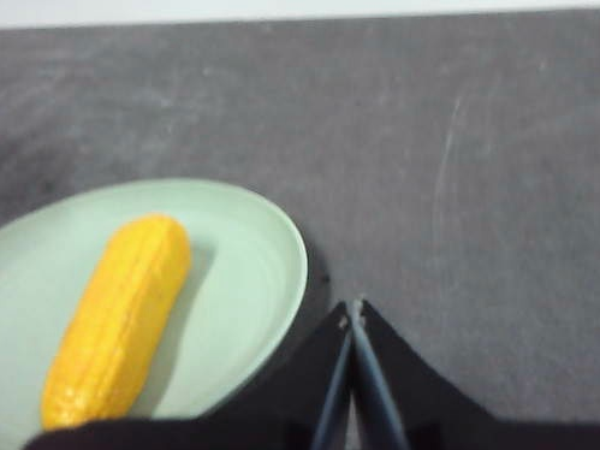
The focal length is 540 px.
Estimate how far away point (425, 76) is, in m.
0.559
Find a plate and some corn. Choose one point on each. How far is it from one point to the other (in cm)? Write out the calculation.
Plate: at (24, 274), depth ~ 32.1 cm
Corn: at (99, 368), depth ~ 22.3 cm
Gap in the image plane ~ 9.3 cm
Depth gap = 32.1 - 22.3 = 9.8 cm
Distance = sqrt(gap in the image plane**2 + depth gap**2) = sqrt(9.3**2 + 9.8**2) = 13.5 cm
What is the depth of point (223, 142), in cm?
46.3
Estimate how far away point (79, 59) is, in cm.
65.8
